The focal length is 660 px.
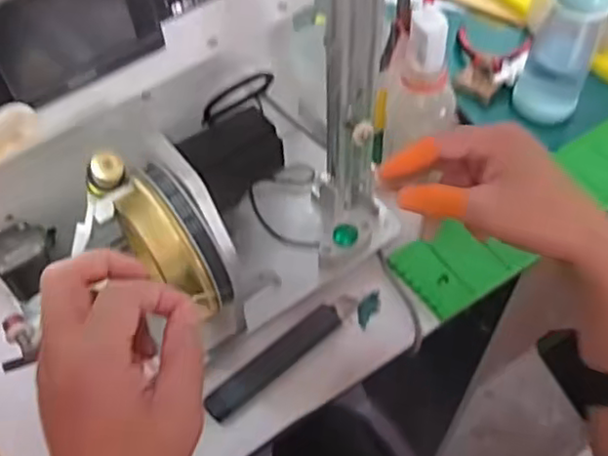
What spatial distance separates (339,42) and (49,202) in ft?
1.01

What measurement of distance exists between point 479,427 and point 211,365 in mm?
971

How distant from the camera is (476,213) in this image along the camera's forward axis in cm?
46.4

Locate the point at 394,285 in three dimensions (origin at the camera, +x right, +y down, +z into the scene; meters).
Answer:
(0.087, 0.056, 0.637)

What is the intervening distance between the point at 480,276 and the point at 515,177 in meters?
0.19

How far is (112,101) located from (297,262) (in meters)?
0.23

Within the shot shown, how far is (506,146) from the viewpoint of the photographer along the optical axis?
1.504 feet

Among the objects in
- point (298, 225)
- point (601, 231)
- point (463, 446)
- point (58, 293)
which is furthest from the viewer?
point (463, 446)

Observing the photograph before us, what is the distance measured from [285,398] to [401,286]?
0.506 feet

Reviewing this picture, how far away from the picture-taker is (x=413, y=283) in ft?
2.08

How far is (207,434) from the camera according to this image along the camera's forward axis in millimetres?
556

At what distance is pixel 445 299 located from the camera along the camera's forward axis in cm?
62.3

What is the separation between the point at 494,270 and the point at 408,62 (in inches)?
8.28

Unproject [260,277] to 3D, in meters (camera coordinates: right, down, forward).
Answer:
(-0.041, 0.047, 0.615)

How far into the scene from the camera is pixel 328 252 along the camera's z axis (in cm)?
61.3

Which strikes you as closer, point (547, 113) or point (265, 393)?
point (265, 393)

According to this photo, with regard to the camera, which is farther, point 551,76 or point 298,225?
point 551,76

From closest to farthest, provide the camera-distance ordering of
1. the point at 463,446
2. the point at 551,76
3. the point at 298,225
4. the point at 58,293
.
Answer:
the point at 58,293
the point at 298,225
the point at 551,76
the point at 463,446

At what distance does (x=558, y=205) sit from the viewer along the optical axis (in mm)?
450

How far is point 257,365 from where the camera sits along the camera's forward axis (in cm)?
58.6

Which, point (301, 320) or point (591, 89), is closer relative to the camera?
point (301, 320)

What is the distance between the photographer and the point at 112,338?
0.34m

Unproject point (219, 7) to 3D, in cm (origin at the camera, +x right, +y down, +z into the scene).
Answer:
(-6.7, -17.2, 51.5)
